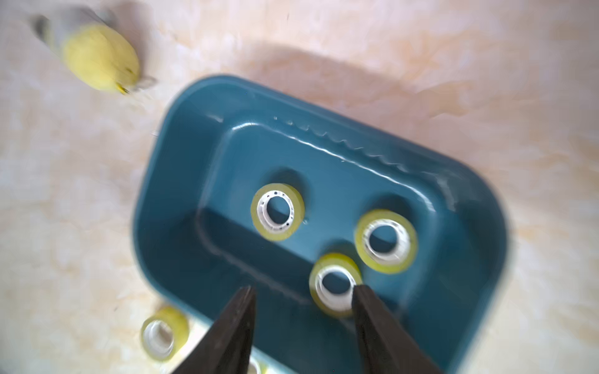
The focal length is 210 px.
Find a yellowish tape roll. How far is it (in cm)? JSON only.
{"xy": [390, 262], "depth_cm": 17.8}
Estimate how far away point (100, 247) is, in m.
0.26
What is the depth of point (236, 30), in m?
0.22
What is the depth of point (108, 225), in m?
0.25
